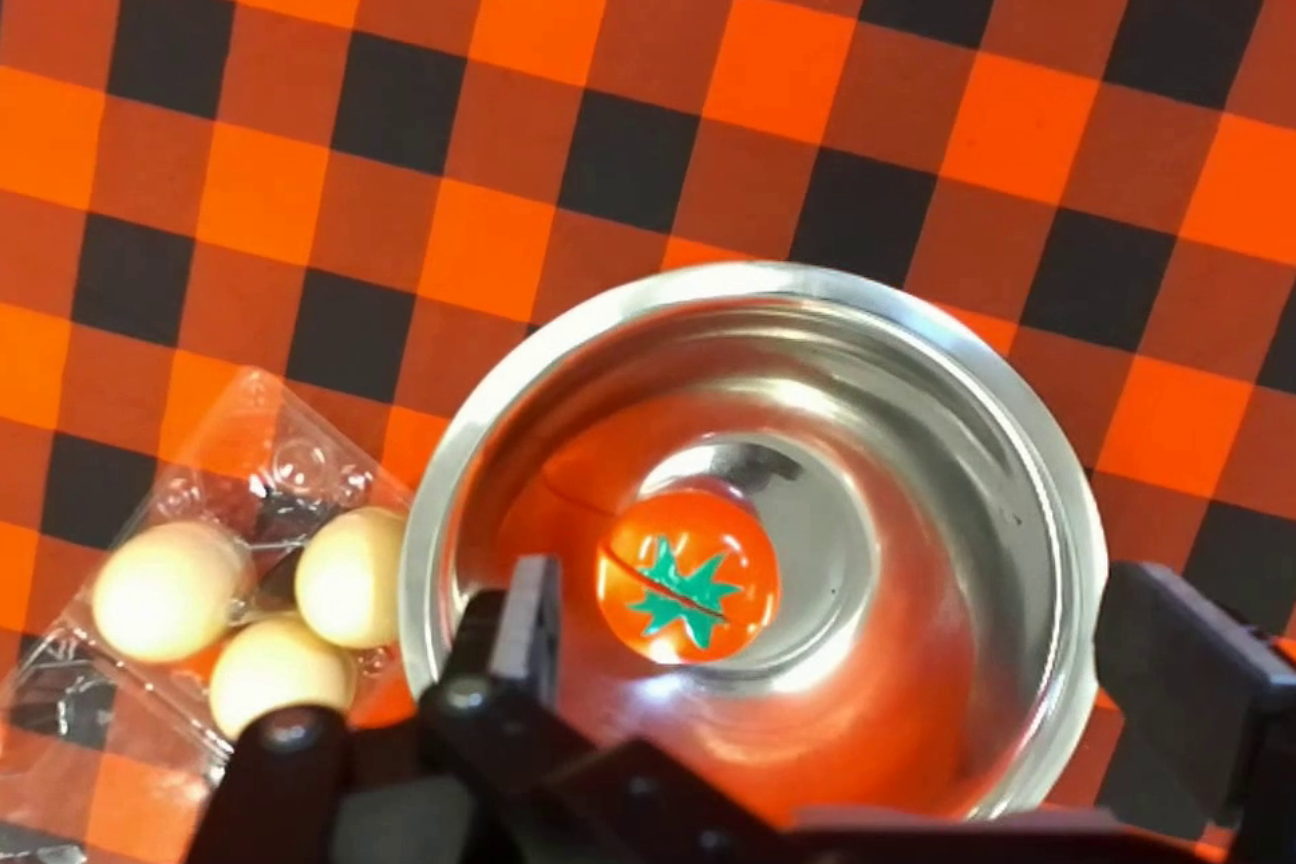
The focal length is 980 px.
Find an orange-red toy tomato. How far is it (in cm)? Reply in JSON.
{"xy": [688, 584], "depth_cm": 29.9}
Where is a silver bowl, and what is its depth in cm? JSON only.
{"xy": [778, 383], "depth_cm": 31.1}
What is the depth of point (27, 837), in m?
0.385
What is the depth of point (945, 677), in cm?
31.5
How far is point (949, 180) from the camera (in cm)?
32.2
